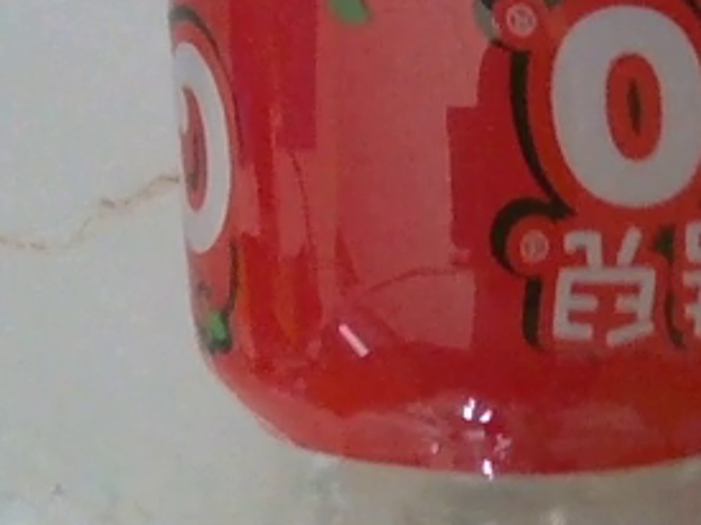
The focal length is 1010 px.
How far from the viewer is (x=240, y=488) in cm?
14.4

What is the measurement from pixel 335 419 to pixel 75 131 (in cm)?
8.4

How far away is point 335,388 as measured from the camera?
8.1cm

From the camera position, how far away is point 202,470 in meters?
0.146

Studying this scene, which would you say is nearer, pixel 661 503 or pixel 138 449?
pixel 661 503

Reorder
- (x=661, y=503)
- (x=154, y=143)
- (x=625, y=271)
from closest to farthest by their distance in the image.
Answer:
(x=625, y=271)
(x=661, y=503)
(x=154, y=143)

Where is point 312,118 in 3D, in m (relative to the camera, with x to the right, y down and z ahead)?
(-0.003, -0.011, 0.077)

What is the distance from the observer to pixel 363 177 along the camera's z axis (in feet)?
0.246

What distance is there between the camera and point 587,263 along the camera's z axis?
72 millimetres

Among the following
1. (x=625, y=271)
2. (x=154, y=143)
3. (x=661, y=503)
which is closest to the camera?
(x=625, y=271)

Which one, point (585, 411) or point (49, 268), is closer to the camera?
point (585, 411)

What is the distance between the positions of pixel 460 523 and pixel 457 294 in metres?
0.067

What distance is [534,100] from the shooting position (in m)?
0.071

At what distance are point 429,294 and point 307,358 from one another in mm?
13

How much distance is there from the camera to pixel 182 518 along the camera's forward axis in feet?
0.485

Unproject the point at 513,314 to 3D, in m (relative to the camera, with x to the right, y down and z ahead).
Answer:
(0.012, 0.004, 0.073)

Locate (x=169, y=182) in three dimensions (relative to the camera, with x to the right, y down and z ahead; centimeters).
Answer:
(-2.5, -1.1, 14.6)

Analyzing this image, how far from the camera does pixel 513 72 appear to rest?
71 mm

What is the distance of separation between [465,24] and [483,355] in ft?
0.078

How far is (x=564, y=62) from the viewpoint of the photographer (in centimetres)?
7.1
